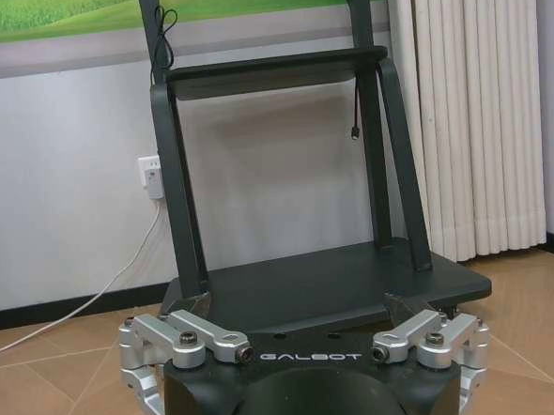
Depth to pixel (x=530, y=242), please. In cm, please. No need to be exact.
Pixel (x=530, y=242) sits 103 cm from the camera.
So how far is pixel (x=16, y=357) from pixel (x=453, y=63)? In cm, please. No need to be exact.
Pixel (x=16, y=357) and pixel (x=453, y=63) sit about 132 cm from each other.
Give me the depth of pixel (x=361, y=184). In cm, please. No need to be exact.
Pixel (x=361, y=184) is at a depth of 112 cm.
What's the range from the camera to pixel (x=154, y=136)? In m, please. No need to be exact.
Looking through the camera, pixel (x=154, y=136) is about 1.03 m away.
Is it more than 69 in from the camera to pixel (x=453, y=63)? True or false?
False
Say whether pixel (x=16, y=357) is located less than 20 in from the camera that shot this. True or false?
False
